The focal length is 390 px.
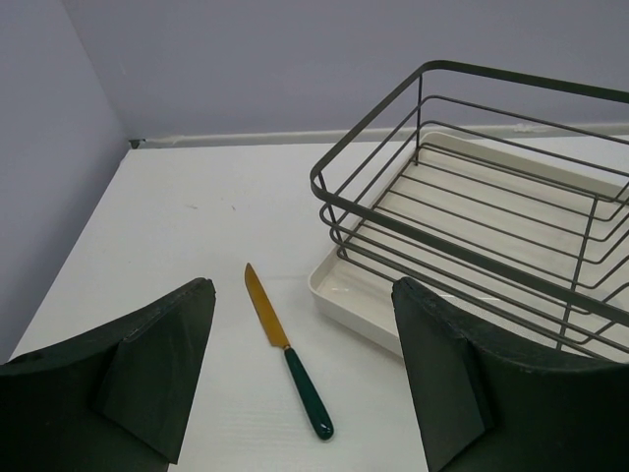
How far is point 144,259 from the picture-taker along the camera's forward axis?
42.3 centimetres

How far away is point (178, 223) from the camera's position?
0.46 m

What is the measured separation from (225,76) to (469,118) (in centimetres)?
36.5

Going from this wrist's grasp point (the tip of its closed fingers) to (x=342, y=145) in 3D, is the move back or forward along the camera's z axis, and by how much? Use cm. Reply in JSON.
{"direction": "forward", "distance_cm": 17.0}

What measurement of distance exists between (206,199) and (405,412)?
0.34 metres

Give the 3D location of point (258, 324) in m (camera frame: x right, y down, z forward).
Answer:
(-0.055, 0.078, 0.363)

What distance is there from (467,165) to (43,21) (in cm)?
52.2

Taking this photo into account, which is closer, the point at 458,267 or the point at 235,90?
the point at 458,267

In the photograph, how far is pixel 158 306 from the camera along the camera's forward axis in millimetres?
111

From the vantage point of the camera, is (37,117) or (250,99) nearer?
(37,117)

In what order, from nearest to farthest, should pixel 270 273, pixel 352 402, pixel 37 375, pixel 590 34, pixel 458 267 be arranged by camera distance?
pixel 37 375, pixel 352 402, pixel 458 267, pixel 270 273, pixel 590 34

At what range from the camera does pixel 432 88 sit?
21.53 inches

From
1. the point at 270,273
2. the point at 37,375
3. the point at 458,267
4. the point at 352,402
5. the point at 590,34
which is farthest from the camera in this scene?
the point at 590,34

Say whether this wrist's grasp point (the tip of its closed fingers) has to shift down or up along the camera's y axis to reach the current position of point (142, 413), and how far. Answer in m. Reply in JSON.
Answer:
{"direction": "down", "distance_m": 0.025}

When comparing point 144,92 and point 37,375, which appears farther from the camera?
point 144,92

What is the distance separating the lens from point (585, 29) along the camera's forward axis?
48.6 centimetres

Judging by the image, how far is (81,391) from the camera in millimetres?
68

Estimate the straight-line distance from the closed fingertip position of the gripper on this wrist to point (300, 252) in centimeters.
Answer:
27.2

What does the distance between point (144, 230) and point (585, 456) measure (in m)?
0.47

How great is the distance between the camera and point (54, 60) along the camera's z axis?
17.88 inches

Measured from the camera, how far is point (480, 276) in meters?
0.35

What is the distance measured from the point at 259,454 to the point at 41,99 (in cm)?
44.6

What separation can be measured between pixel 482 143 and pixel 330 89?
23.0 centimetres

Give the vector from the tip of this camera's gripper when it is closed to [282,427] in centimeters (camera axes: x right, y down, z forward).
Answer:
(-2.1, 12.9, 15.0)

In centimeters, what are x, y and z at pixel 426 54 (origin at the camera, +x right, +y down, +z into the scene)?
(14.6, -25.1, 51.2)

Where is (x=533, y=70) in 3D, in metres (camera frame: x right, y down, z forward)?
(0.299, -0.237, 0.526)

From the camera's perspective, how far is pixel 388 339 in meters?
0.31
